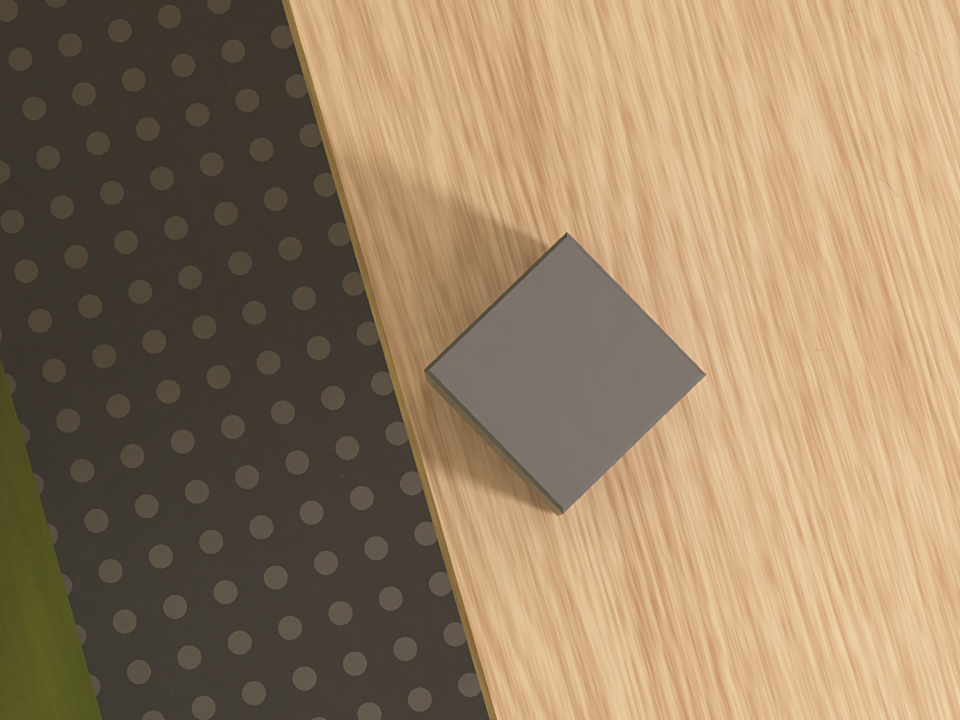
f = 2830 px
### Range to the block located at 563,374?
72.1 centimetres

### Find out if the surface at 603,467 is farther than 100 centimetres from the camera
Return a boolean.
False

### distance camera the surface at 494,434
72.0 centimetres

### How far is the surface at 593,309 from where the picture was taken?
72.2 centimetres

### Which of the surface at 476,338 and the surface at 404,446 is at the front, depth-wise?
The surface at 476,338

